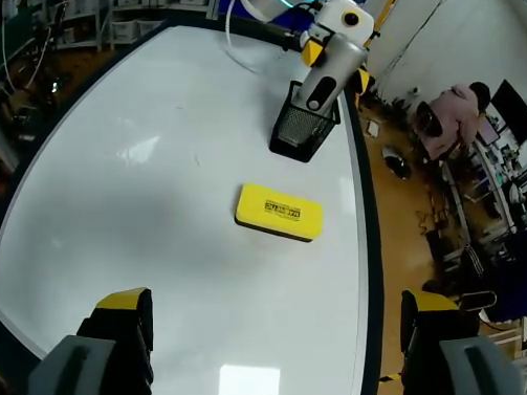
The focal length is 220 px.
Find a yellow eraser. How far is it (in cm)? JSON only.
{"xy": [269, 211], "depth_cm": 26.8}
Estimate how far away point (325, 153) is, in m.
0.389
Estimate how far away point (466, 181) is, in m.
2.132
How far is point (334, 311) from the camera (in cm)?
25.3
